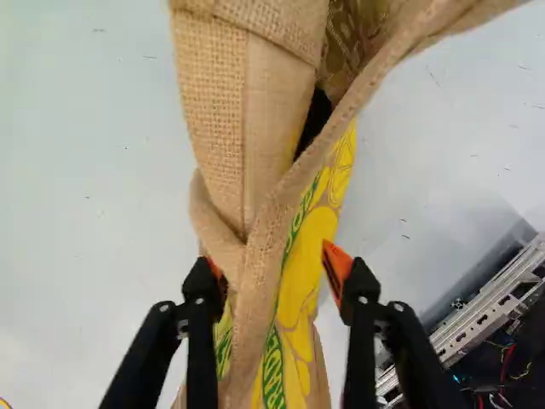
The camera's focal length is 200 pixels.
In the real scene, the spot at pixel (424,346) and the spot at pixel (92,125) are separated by 47.2 cm, point to point.
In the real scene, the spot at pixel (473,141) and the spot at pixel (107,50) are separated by 57.1 cm, point to point.
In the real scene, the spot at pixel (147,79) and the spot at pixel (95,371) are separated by 73.5 cm, point to point.
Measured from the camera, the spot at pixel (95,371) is 53.0 cm away.
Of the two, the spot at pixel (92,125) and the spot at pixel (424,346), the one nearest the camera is the spot at pixel (424,346).
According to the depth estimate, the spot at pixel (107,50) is 28.0 cm from the camera.
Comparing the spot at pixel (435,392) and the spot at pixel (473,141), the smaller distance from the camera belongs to the spot at pixel (435,392).
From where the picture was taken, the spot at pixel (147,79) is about 29.2 cm away.
